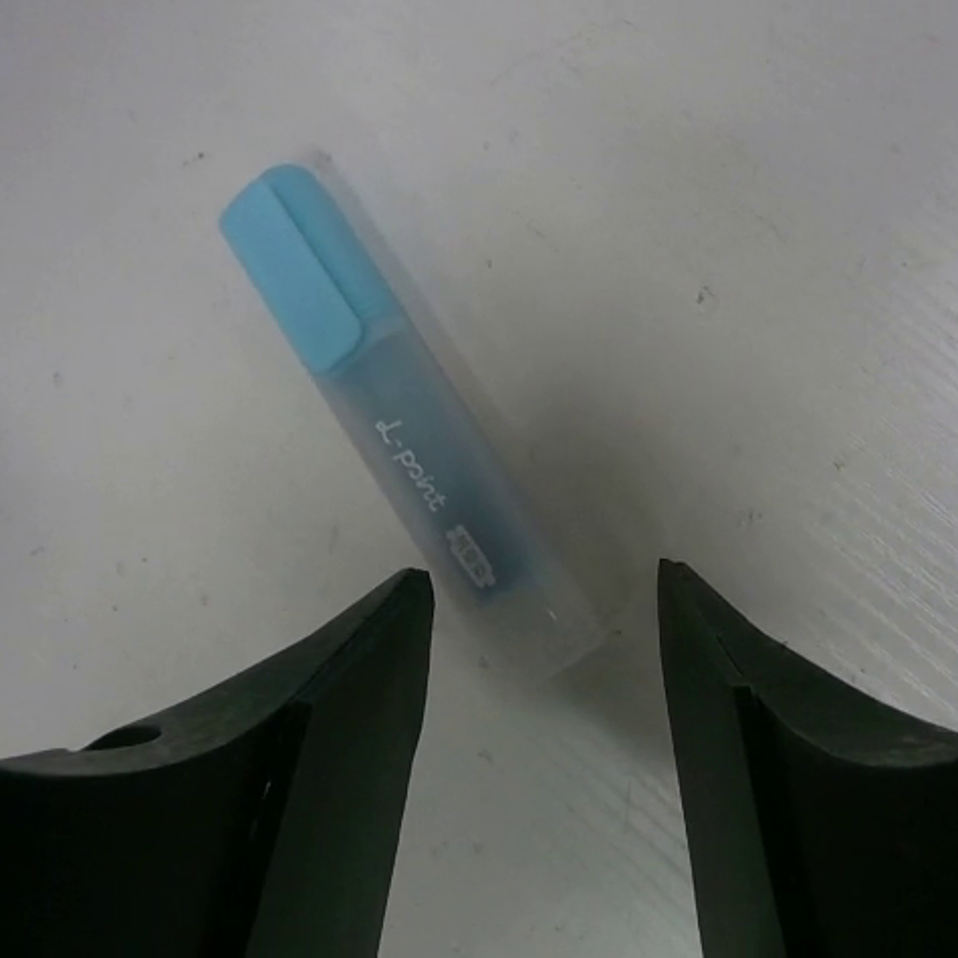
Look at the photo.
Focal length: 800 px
In the real world, how wide is the light blue marker near 329,297?
0.9 in.

longest dimension the light blue marker near 329,297
4.5 in.

